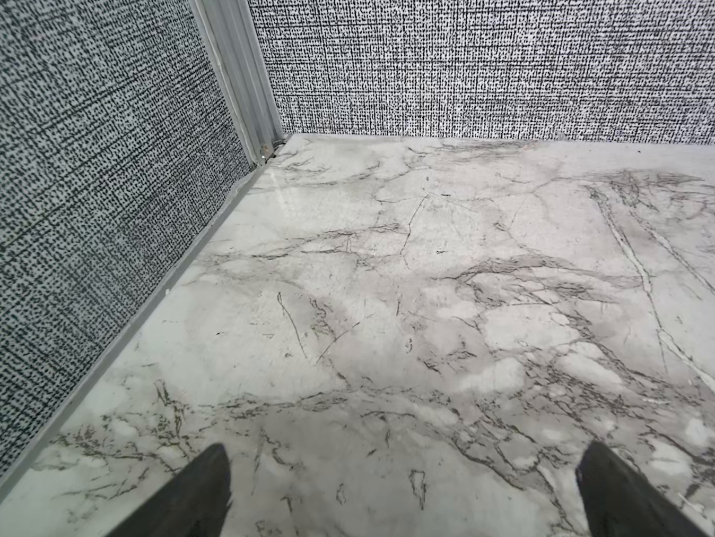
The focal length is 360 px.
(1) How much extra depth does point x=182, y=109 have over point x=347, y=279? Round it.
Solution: 12 cm
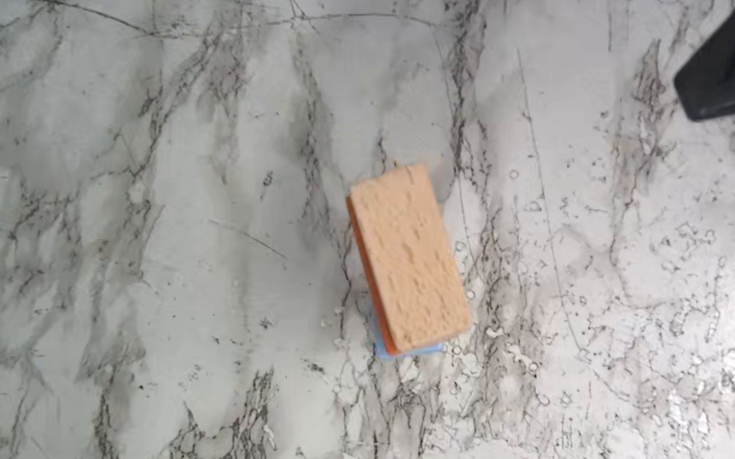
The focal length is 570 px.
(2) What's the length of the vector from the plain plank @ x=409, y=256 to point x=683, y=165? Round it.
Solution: 23 cm
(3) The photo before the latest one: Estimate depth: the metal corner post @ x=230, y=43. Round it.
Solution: 43 cm
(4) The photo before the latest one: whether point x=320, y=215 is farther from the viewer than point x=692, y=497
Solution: yes
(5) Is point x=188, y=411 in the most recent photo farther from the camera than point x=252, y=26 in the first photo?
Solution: no
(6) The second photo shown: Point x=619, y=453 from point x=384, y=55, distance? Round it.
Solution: 27 cm
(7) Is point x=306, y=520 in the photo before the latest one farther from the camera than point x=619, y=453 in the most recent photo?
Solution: no
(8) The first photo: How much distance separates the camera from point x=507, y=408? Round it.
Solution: 19 cm
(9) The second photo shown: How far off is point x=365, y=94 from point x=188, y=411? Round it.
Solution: 22 cm
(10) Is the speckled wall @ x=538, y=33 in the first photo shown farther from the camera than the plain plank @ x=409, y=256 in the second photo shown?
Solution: yes
